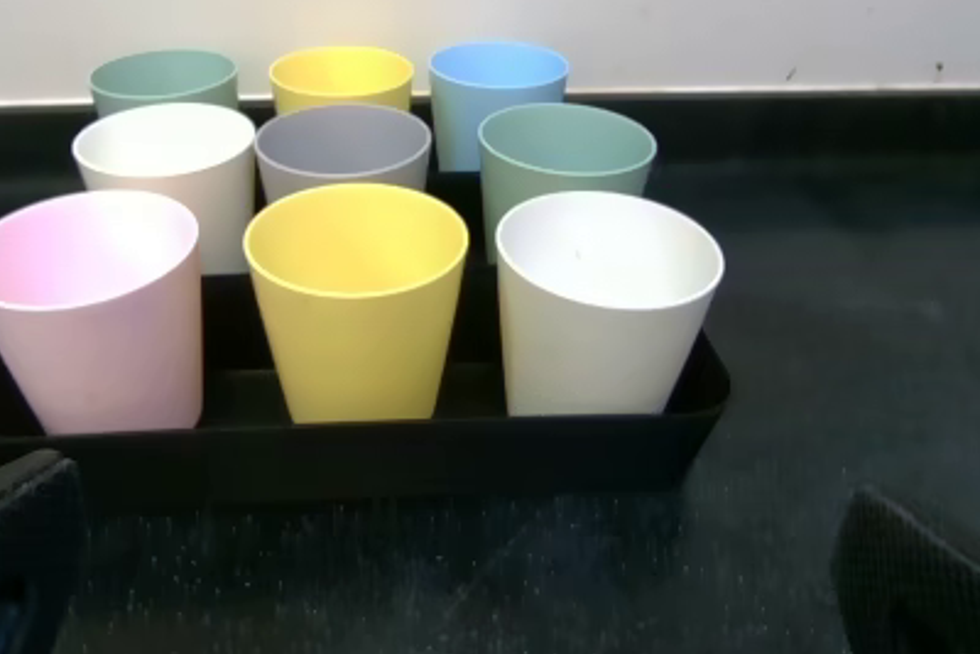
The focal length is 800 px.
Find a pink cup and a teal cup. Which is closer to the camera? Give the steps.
Pink cup: pixel (79, 273), depth ≈ 29.5 cm
Teal cup: pixel (559, 148), depth ≈ 36.1 cm
Comparison: 29.5 < 36.1
Closer: pink cup
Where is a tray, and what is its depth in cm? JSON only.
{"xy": [248, 456], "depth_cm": 26.3}
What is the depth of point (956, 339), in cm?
36.5
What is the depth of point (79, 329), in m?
0.240
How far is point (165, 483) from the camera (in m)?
0.267
